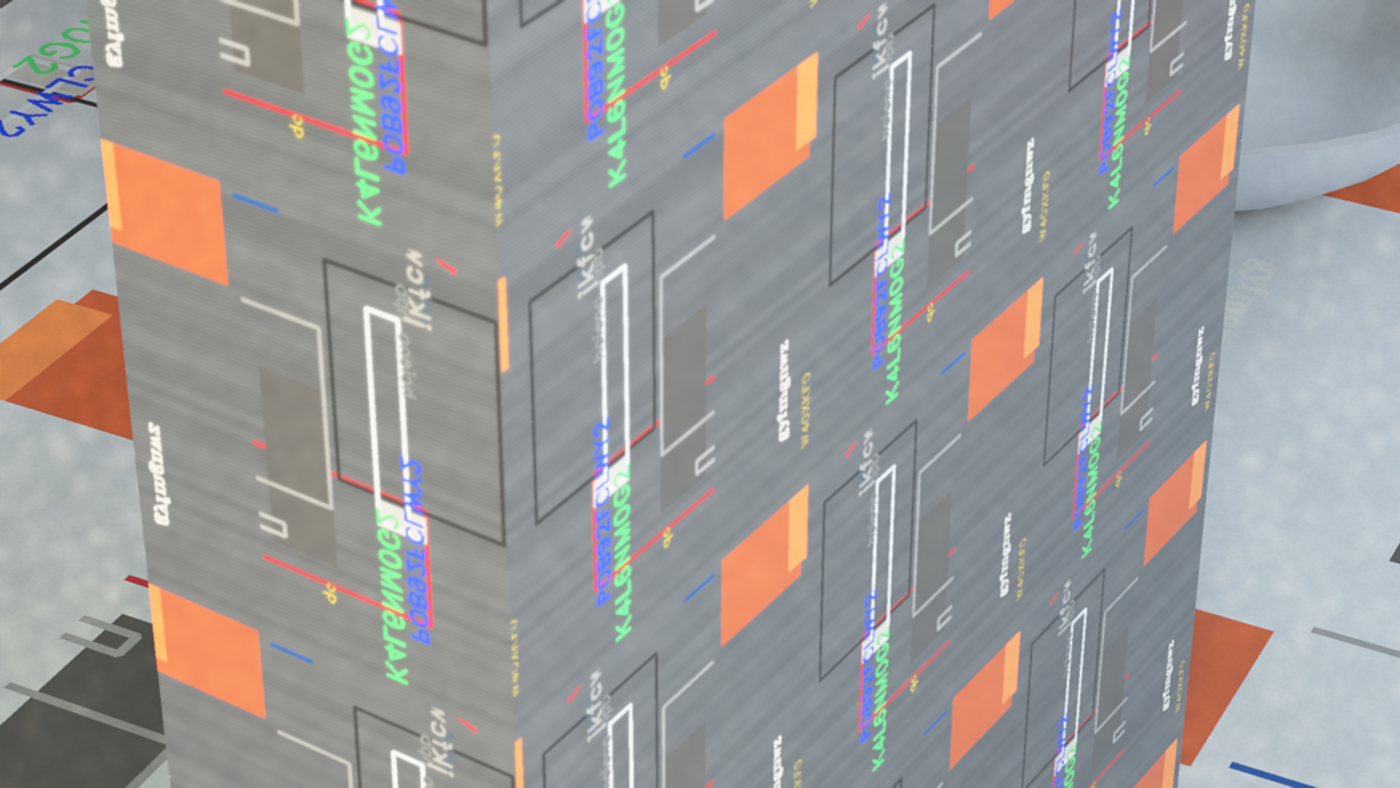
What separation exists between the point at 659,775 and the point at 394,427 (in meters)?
0.07

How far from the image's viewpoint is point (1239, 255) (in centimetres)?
75.8

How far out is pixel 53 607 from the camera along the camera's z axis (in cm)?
64.8

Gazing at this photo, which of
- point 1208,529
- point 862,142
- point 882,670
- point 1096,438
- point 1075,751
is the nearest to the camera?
point 862,142

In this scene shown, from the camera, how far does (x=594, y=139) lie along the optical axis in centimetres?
36.0

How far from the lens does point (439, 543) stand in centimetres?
37.7

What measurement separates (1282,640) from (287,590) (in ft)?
0.95

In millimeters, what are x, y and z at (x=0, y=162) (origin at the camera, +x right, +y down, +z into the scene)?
(-162, -54, 793)

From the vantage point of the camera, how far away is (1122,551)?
0.53m

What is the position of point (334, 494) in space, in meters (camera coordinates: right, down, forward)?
(-0.041, 0.011, 0.383)

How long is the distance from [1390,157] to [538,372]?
0.41 metres

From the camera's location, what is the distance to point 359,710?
39.9cm

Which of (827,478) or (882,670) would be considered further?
(882,670)

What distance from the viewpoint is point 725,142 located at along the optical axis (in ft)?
1.26

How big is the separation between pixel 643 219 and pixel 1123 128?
0.12m

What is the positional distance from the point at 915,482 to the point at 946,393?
0.041 feet

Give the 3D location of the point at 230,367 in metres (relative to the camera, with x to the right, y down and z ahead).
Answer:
(-0.053, -0.003, 0.383)

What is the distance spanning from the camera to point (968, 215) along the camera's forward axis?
0.44 metres

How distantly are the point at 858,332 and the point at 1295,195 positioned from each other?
33.7 centimetres

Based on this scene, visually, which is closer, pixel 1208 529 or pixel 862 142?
pixel 862 142

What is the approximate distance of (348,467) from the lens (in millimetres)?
380

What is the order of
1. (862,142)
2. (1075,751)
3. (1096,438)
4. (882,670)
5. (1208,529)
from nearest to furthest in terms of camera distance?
(862,142) < (882,670) < (1096,438) < (1075,751) < (1208,529)
